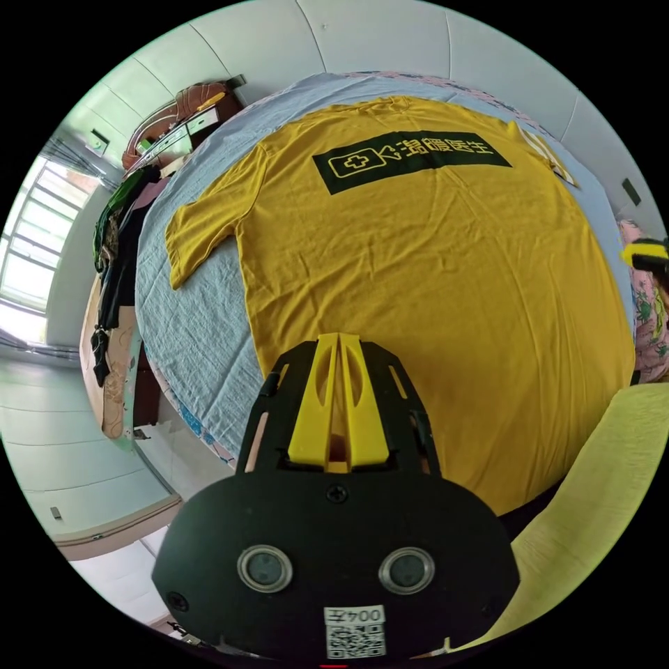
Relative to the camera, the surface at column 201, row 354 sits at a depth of 27.6cm.
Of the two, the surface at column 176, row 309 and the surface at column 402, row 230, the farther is the surface at column 176, row 309.
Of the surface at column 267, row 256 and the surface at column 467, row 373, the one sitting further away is the surface at column 267, row 256.
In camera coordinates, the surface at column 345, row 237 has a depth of 24.7cm.
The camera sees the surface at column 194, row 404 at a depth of 26.3cm.
